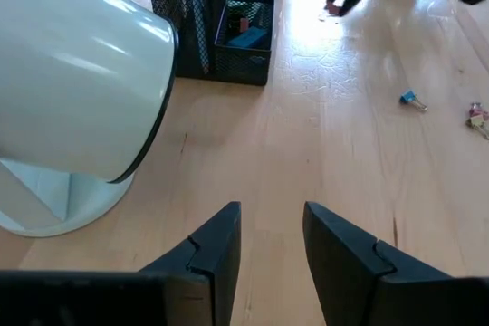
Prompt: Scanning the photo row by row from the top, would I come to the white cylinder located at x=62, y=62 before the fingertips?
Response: Yes

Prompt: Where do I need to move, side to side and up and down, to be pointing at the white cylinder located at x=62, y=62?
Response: Left by 86 millimetres; up by 54 millimetres

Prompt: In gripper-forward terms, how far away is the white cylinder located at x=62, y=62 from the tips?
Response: Roughly 32 millimetres

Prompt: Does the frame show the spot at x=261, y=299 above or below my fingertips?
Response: Below

